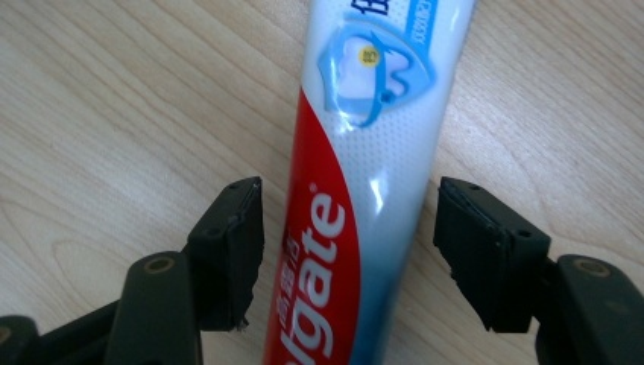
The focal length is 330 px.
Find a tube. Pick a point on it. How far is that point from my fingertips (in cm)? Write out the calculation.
Where the fingertips would meet: at (347, 201), depth ≈ 11.2 cm
Tube: at (365, 189), depth ≈ 9.0 cm
Forward = object depth - fingertip depth = 9.0 - 11.2 = -2.2 cm
Right of the fingertips ≈ 0.3 cm
Down from the fingertips ≈ -0.5 cm
Distance = √(forward² + right² + down²) = √((-2.2)² + 0.3² + (-0.5)²) = 2.3 cm
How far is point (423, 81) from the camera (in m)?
0.09
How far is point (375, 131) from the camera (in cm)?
8.9
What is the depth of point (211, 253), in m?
0.07
